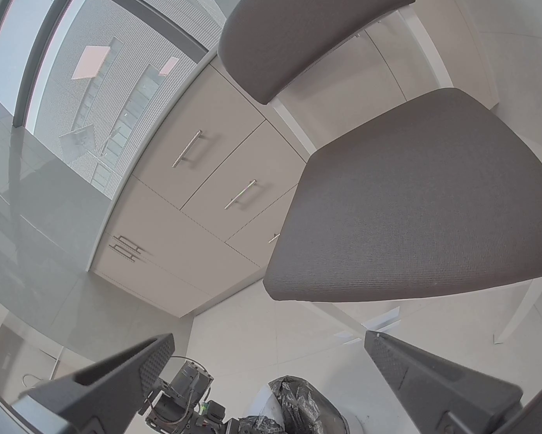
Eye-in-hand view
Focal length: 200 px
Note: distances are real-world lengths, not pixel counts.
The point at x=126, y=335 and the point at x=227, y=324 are 60 cm apart.
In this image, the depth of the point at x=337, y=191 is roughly 30 cm.
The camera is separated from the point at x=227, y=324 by 99 cm.
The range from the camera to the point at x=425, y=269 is 14 cm.
